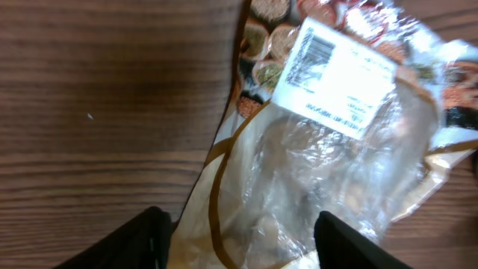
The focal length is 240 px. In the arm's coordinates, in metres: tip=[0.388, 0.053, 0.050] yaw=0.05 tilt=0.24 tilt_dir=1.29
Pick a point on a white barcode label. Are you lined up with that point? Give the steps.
White barcode label: pixel (336, 83)
Spot straight below the gripper: (232, 179)
Gap right in the image: about 0.047 m
Gap up in the image: about 0.053 m
Image right, in the arm's axes = (cos(yaw), sin(yaw)) = (cos(0.05), sin(0.05)) = (0.999, 0.050)
Image up, in the arm's axes = (-sin(yaw), cos(yaw)) = (-0.050, 0.999)
Move = gap right * image right + gap up * image up = 0.047 * (0.999, 0.050) + 0.053 * (-0.050, 0.999) = (0.044, 0.055) m
New position = tip + move = (0.388, 0.053) + (0.044, 0.055) = (0.432, 0.108) m
Length of the move = sqrt(0.044^2 + 0.055^2) = 0.070 m
Lined up (within 0.02 m)? 0.070 >= 0.02, so no
